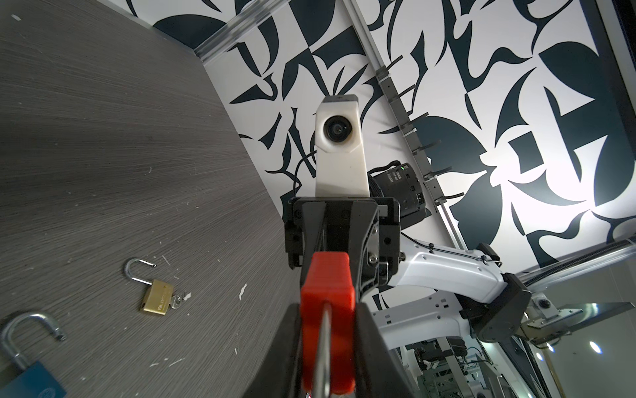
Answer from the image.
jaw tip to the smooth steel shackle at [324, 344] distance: 1.0 inches
